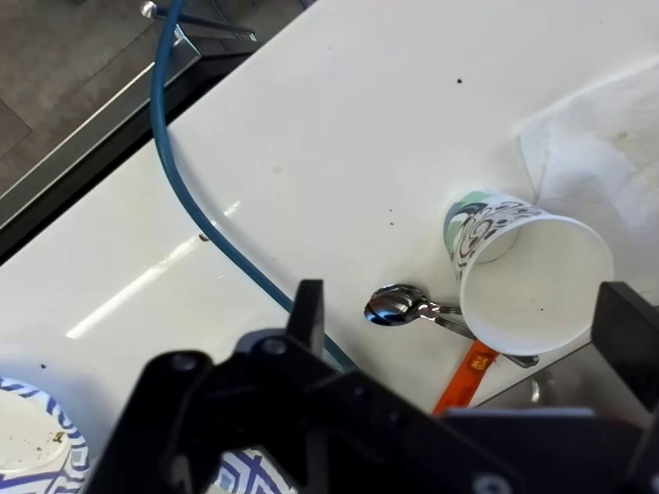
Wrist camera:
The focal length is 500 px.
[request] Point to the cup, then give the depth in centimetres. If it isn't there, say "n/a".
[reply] (537,282), 31 cm
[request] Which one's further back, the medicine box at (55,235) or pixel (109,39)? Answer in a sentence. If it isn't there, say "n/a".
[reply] n/a
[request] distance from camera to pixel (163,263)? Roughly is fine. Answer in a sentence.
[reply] It's 39 cm away.
